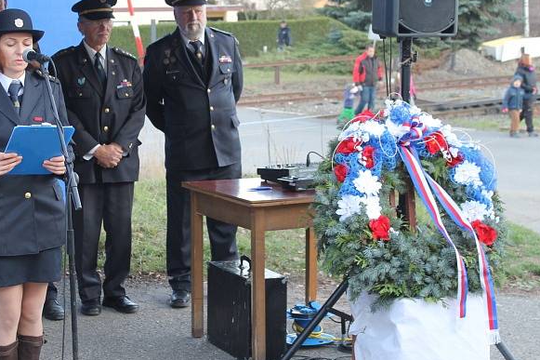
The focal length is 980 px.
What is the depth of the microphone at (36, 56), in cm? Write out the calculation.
Edge pixels: (24, 50), (49, 62)
Real size parallel to the image plane ≈ 11.2 cm
Apparent size = √((49 - 24)² + (62 - 50)²) = 28 px
Depth = focal length · real size / apparent size = 980 · 11.2 / 28 = 392.0 cm
